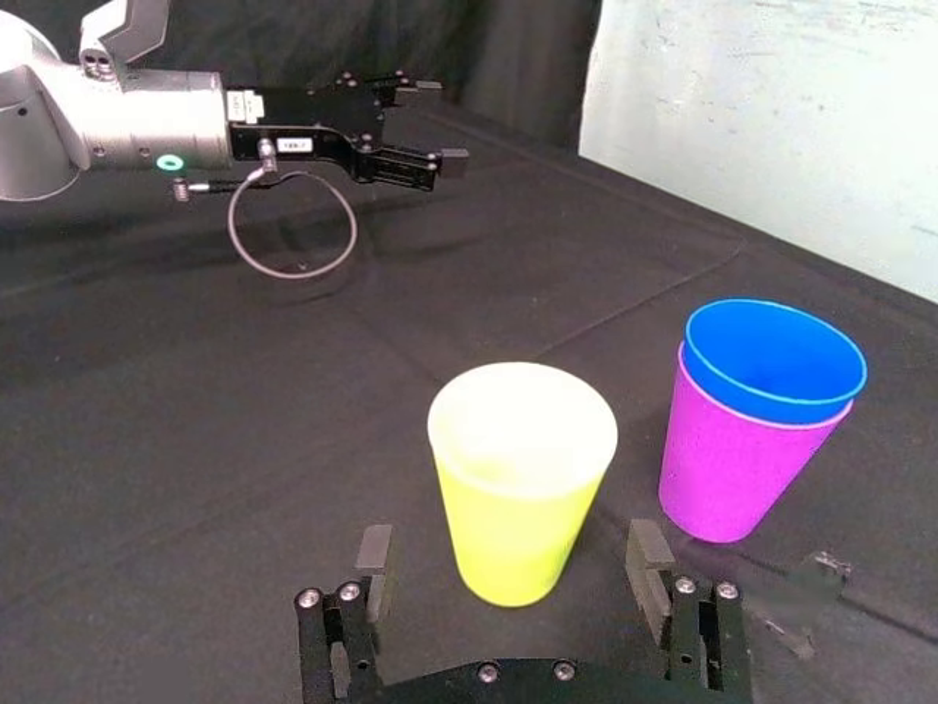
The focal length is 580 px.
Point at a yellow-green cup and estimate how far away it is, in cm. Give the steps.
Location: (522, 433)
Opposite edges: (460, 570), (550, 367)
Size in the image = sqrt((550 - 460)^2 + (570 - 367)^2) = 222 px
True size: about 8.7 cm
Distance from the camera = focal length * true size / size in the image = 580 * 8.7 / 222 = 22.7 cm
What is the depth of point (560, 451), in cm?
21.6
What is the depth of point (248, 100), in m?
0.358
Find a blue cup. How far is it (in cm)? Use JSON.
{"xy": [770, 360], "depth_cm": 24.7}
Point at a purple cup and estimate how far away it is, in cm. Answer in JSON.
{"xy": [730, 462], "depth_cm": 21.6}
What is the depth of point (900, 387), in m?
0.343
